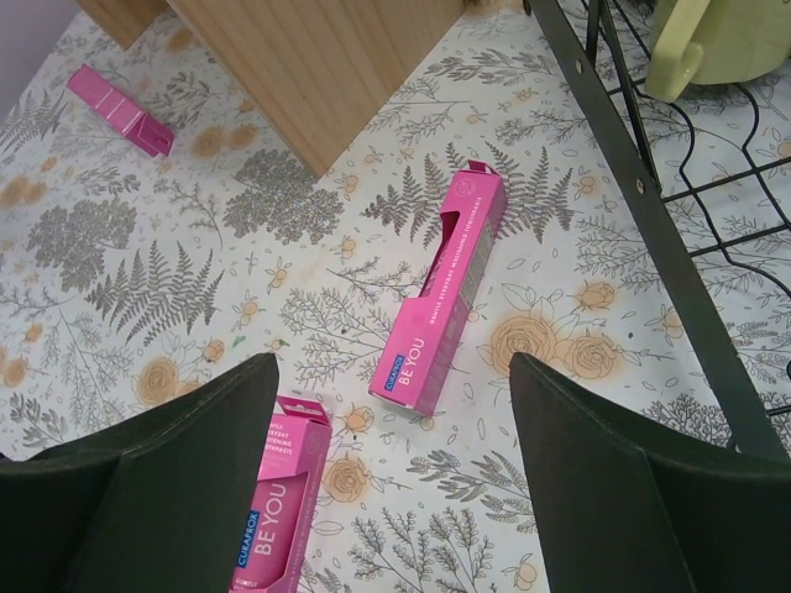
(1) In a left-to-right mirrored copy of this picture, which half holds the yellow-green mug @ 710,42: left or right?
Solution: Left
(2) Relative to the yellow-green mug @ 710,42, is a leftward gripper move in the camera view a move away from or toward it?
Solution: Away from
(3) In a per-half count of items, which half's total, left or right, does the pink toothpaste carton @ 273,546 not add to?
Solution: Right
